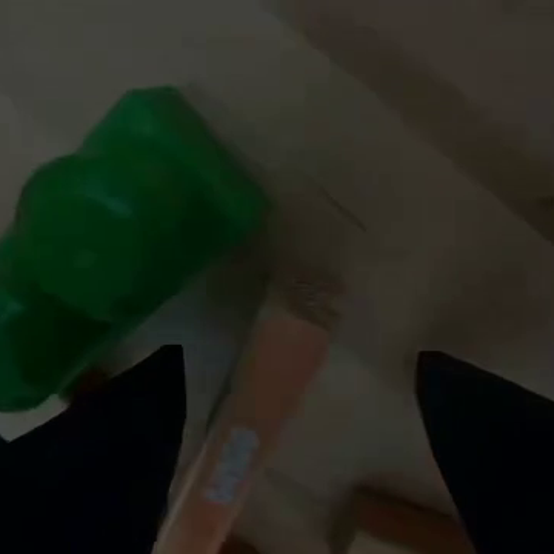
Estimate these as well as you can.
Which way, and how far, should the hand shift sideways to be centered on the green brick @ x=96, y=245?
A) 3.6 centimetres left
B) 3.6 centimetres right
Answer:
A
